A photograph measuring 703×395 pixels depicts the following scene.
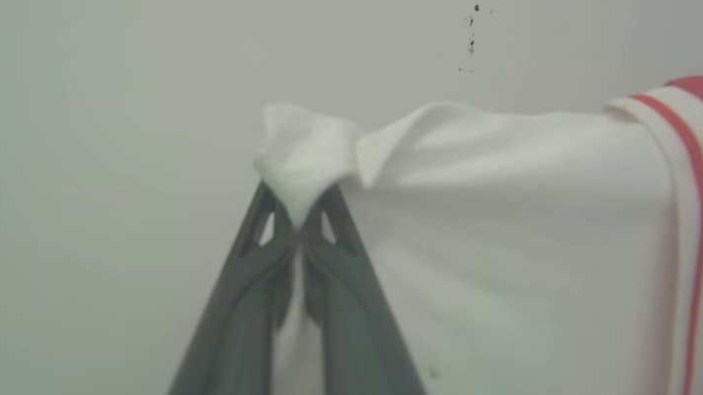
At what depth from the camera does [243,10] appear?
35.7 cm

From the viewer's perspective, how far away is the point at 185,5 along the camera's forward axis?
0.344m

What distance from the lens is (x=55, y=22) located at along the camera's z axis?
0.333m

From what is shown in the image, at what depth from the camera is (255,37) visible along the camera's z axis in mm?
366
